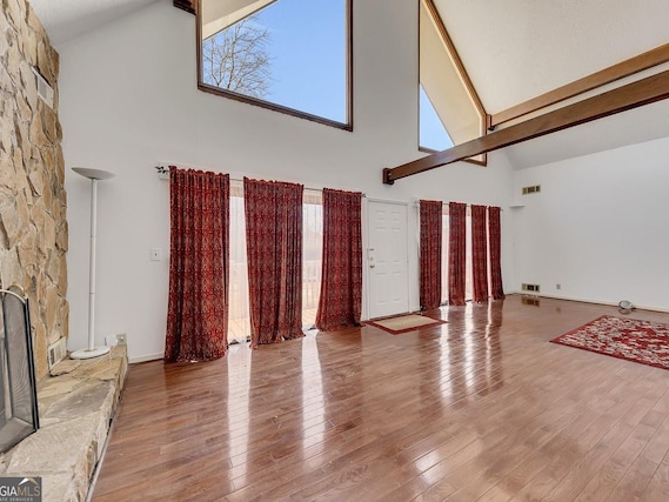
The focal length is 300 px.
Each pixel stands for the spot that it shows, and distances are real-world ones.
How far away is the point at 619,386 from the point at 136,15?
589 cm

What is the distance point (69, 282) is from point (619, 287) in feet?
27.9

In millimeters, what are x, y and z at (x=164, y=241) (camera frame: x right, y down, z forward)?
(-1857, -101, 3295)

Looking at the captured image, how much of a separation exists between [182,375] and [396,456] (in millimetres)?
2162

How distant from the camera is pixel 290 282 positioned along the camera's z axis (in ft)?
13.0

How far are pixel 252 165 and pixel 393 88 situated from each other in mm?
2997

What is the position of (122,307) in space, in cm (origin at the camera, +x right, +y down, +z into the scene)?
(-217, 58, 311)

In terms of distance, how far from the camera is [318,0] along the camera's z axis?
15.0 feet

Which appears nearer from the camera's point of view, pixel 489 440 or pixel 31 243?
pixel 489 440

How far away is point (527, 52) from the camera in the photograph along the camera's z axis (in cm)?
525

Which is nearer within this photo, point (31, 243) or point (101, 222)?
point (31, 243)

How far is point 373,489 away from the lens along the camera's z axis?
1506 millimetres

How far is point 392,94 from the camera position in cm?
508

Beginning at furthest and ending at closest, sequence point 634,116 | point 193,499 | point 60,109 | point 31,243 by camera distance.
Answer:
point 634,116
point 60,109
point 31,243
point 193,499

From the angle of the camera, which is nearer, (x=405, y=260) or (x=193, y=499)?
(x=193, y=499)

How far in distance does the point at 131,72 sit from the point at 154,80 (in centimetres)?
21

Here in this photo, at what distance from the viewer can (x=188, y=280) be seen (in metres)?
3.26

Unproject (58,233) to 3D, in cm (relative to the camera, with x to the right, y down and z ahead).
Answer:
(-243, -15, 269)

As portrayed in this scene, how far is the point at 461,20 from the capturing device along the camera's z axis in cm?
568

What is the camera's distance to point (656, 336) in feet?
12.2

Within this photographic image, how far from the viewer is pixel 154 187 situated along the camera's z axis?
326 cm

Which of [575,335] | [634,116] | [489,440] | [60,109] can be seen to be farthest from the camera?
[634,116]

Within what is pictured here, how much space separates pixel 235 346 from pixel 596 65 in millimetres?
7098
